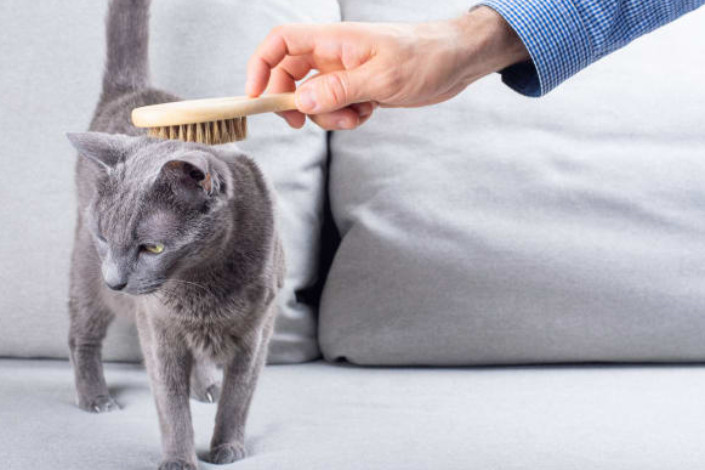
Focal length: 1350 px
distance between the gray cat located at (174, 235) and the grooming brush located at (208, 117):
0.094 m
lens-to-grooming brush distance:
1.021 m
